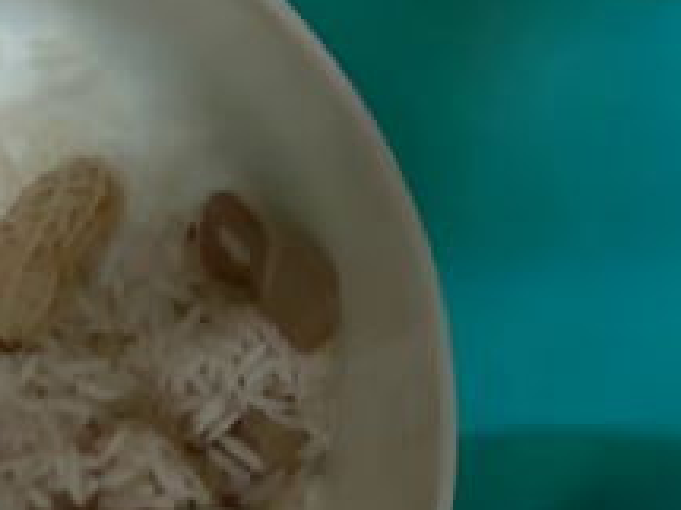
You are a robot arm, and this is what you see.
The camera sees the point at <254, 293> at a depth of 0.137 m.
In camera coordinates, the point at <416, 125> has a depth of 0.144 m.
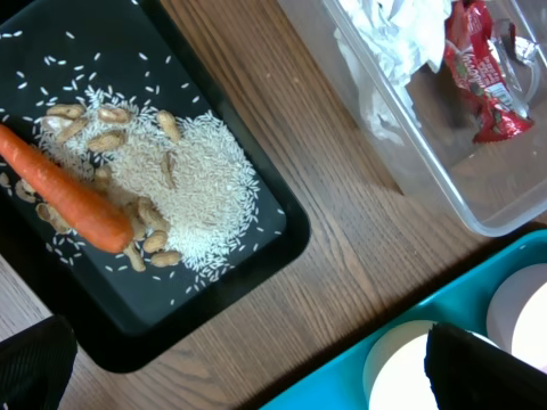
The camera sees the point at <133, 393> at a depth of 0.307 m.
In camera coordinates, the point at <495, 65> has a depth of 0.289 m.
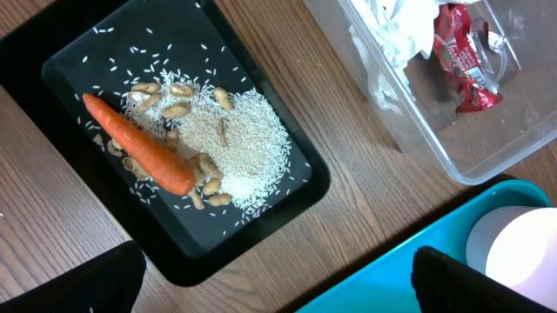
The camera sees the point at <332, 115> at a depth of 0.300 m.
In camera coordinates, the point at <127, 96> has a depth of 0.279 m.
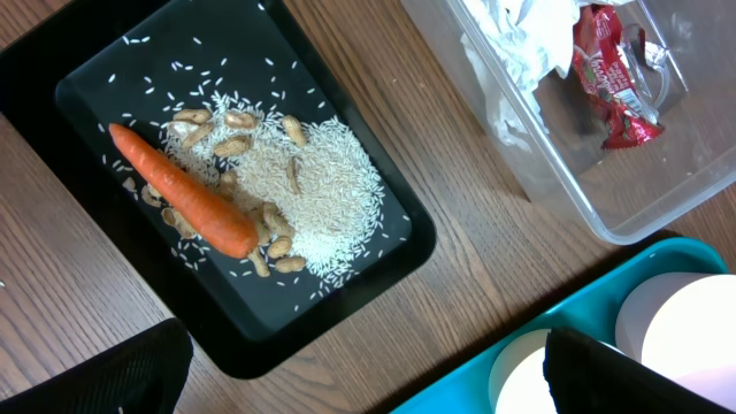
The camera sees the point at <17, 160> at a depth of 0.275 m.
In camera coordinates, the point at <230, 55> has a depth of 0.275 m.
